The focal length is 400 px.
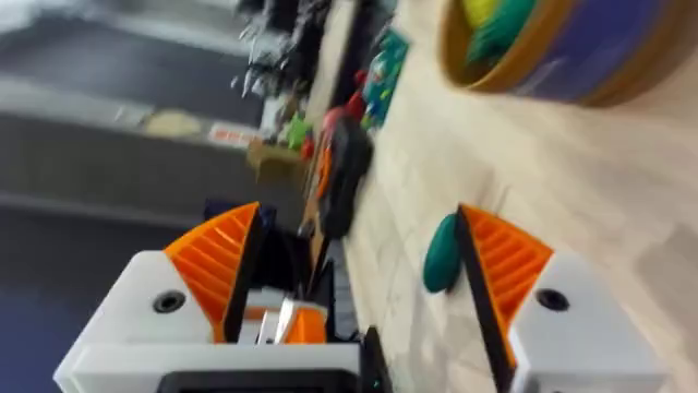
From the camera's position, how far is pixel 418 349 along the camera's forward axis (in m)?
0.483

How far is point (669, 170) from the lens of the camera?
8.81 inches

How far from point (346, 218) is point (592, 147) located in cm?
62.9

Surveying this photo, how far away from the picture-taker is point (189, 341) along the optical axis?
0.098m

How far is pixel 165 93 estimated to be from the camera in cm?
311.9

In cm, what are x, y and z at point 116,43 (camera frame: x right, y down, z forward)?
(-197.6, -123.0, 331.3)

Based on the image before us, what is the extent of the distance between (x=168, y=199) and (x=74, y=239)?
0.646 m

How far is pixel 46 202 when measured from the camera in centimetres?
286.4

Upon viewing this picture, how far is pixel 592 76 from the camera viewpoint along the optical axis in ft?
0.788

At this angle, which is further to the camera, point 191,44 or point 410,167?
point 191,44

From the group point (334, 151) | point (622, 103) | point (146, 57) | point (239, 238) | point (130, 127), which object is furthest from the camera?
point (146, 57)

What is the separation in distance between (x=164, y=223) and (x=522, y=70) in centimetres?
323.6

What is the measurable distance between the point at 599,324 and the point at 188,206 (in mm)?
3279

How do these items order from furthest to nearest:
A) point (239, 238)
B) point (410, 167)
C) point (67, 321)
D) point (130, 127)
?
point (130, 127) > point (67, 321) > point (410, 167) > point (239, 238)

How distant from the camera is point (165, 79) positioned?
321.9cm

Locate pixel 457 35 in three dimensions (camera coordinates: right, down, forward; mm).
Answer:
(81, -121, 310)

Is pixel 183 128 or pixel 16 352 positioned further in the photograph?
pixel 183 128

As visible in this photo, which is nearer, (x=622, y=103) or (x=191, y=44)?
(x=622, y=103)

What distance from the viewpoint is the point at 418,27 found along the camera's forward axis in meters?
0.655

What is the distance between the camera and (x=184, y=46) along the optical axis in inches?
140.77

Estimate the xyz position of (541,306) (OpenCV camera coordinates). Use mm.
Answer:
(52, 32, 111)

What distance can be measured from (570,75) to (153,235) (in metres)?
3.146

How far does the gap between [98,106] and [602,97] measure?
3279 mm
